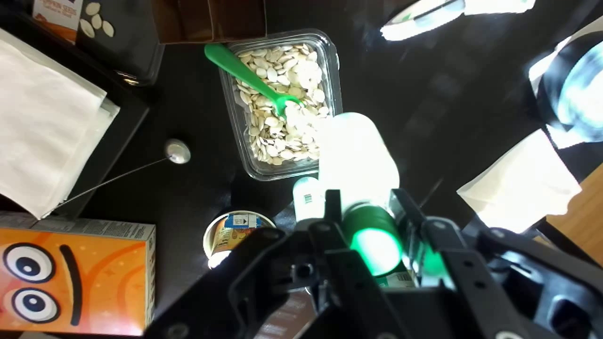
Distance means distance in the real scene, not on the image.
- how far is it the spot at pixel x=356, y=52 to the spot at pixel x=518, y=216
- 420mm
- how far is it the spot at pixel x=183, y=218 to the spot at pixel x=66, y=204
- 167mm
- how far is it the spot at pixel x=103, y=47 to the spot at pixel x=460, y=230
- 625mm
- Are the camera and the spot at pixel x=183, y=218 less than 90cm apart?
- yes
